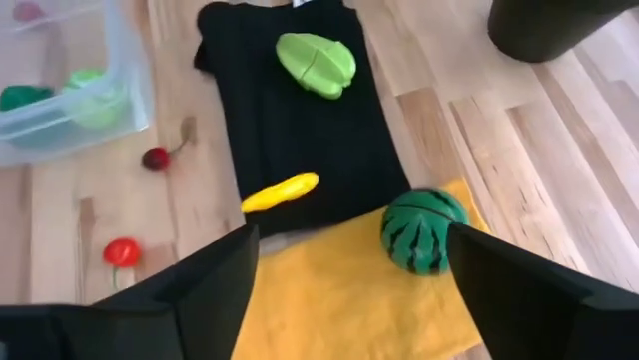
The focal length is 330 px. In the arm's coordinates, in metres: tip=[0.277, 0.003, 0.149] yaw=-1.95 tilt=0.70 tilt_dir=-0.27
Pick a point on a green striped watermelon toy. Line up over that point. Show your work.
Green striped watermelon toy: pixel (420, 214)
Where the gripper would land: (356, 269)
Offset right in the image: about 0.041 m
Offset up in the image: about 0.030 m
Image right, in the arm's axes = (cos(yaw), sin(yaw)) = (cos(-1.95), sin(-1.95)) = (-0.370, -0.929)
Image up, in the arm's axes = (-sin(yaw), cos(yaw)) = (0.929, -0.370)
Move = offset right * image right + offset up * image up = 0.041 * (-0.370, -0.929) + 0.030 * (0.929, -0.370) = (0.013, -0.049) m
Goal = tip + move = (0.277, 0.003) + (0.013, -0.049) = (0.290, -0.046) m
Distance to move = sqrt(0.013^2 + (-0.049)^2) = 0.051 m
Lined up already (within 0.02 m)? 0.051 >= 0.02, so no
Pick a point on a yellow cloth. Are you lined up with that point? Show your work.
Yellow cloth: pixel (342, 308)
Where the gripper would land: (356, 269)
Offset right in the image: about -0.011 m
Offset up in the image: about -0.028 m
Image right, in the arm's axes = (cos(yaw), sin(yaw)) = (cos(-1.95), sin(-1.95)) = (-0.370, -0.929)
Image up, in the arm's axes = (-sin(yaw), cos(yaw)) = (0.929, -0.370)
Move = offset right * image right + offset up * image up = -0.011 * (-0.370, -0.929) + (-0.028) * (0.929, -0.370) = (-0.022, 0.021) m
Goal = tip + move = (0.277, 0.003) + (-0.022, 0.021) = (0.255, 0.024) m
Distance to move = sqrt((-0.022)^2 + 0.021^2) = 0.030 m
Lined up (within 0.02 m)? 0.030 >= 0.02, so no
